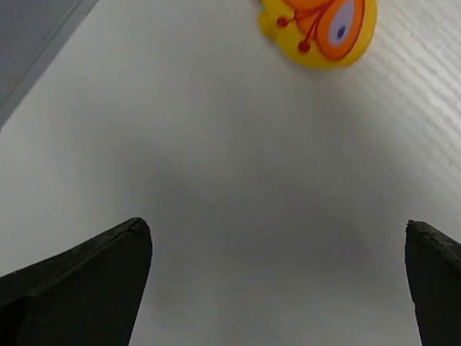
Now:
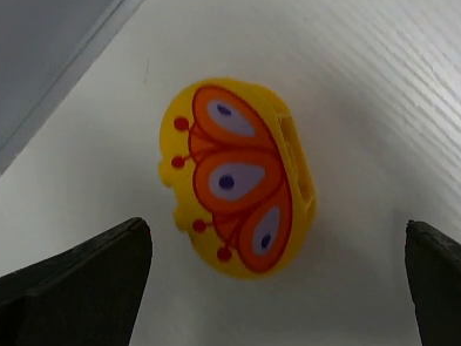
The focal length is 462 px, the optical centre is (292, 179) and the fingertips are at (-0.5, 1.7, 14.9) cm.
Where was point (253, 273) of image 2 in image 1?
[329, 63]
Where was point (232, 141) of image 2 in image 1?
out of view
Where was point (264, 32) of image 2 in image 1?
out of view
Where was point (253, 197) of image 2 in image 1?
out of view
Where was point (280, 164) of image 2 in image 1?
out of view
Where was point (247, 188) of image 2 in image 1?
out of view
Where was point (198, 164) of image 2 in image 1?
out of view
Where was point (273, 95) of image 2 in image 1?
out of view
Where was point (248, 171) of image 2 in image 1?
out of view
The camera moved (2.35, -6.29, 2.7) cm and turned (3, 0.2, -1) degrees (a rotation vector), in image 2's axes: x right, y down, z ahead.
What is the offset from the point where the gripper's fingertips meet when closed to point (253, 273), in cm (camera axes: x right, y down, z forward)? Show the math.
In image 1: (329, 63)
Lens distortion: small
Without the rotation = (329, 63) rotated by (-3, -0.2, 1) degrees = (329, 89)
Shift in y = 89 - 273 = -184 px
Pixels from centre = 89 - 179 = -90 px
Depth = (focal length · move down - pixels from centre · move ahead) / shift = (462 · (-6.29) - (-90) · 2.7) / (-184) = (-2905.98 - (-243)) / (-184) = -2662.98 / (-184) = 14.5 cm
Right of the camera = (x - centre x) · depth / focal length = (253 - 292) · 14.5 / 462 = -1.2 cm
Down from the camera = (y - centre y) · depth / focal length = (273 - 179) · 14.5 / 462 = 3.0 cm
From the fingertips = (right, down, depth) - fingertips = (-1.2, 3.0, 14.5) - (-0.5, 1.7, 14.9) = (-0.7, 1.3, -0.4) cm
Is that point where the fingertips would close? yes
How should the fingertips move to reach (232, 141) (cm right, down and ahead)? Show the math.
In image 1: out of view, so can't triangulate
Depth ≈ 13.9 cm
Right of the camera = (x - centre x) · depth / focal length = (232 - 292) · 13.9 / 462 = -1.8 cm
Down from the camera = (y - centre y) · depth / focal length = (141 - 179) · 13.9 / 462 = -1.1 cm
From the fingertips = (right, down, depth) - fingertips = (-1.8, -1.1, 13.9) - (-0.5, 1.7, 14.9) = (-1.3, -2.8, -1.0) cm
Is that point where the fingertips would close? no
